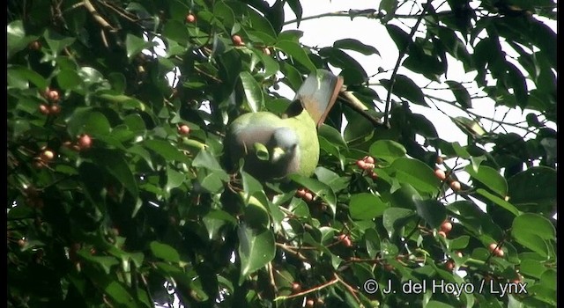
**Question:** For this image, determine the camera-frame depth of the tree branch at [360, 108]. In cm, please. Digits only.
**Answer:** 224.1

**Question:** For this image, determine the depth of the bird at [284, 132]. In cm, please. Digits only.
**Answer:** 194.9

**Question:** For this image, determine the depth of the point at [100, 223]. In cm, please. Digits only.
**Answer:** 183.4

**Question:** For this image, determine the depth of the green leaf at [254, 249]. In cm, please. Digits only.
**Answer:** 178.6

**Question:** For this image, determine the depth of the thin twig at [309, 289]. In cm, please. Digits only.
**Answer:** 199.0

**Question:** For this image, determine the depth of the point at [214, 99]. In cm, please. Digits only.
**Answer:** 200.1

